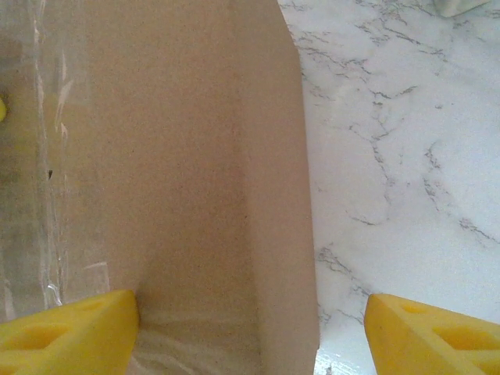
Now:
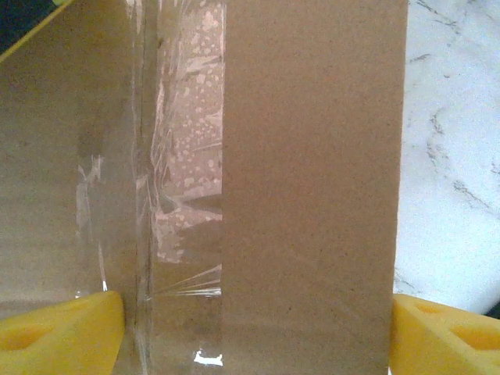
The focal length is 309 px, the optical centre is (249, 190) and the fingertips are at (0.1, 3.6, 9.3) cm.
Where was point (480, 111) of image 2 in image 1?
[482, 139]
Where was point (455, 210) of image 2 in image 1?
[463, 251]
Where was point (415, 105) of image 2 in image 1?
[405, 141]
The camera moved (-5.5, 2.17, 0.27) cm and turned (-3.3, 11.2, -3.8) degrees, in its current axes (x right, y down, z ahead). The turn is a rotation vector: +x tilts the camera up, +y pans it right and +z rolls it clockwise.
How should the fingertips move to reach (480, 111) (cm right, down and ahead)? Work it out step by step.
Same point in image 1: (482, 139)
Lens distortion: small
Without the rotation = (482, 139) rotated by (3.3, -11.2, 3.8) degrees = (403, 140)
Disparity in x = 403 - 480 = -77 px
Pixels from centre = 403 - 249 = 154 px
Depth = (focal length · move right - pixels from centre · move ahead) / disparity = (309 · (-5.5) - 154 · 0.27) / (-77) = (-1699.5 - 41.58) / (-77) = -1741.08 / (-77) = 22.6 cm
Right of the camera ≈ 17.2 cm
Down from the camera ≈ -5.8 cm
From the fingertips = (right, down, depth) - fingertips = (17.2, -5.8, 22.6) - (0.1, 3.6, 9.3) = (17.1, -9.4, 13.3) cm
Is that point where the fingertips would close? no
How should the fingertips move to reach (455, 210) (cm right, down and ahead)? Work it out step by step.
Same point in image 1: (463, 251)
Lens distortion: small
Without the rotation = (463, 251) rotated by (3.3, -11.2, 3.8) degrees = (379, 238)
Disparity in x = 379 - 455 = -76 px
Pixels from centre = 379 - 249 = 130 px
Depth = (focal length · move right - pixels from centre · move ahead) / disparity = (309 · (-5.5) - 130 · 0.27) / (-76) = (-1699.5 - 35.1) / (-76) = -1734.6 / (-76) = 22.8 cm
Right of the camera = (x - centre x) · depth / focal length = (455 - 249) · 22.8 / 309 = 15.2 cm
Down from the camera = (y - centre y) · depth / focal length = (210 - 190) · 22.8 / 309 = 1.5 cm
From the fingertips = (right, down, depth) - fingertips = (15.2, 1.5, 22.8) - (0.1, 3.6, 9.3) = (15.1, -2.1, 13.5) cm
Is that point where the fingertips would close? no
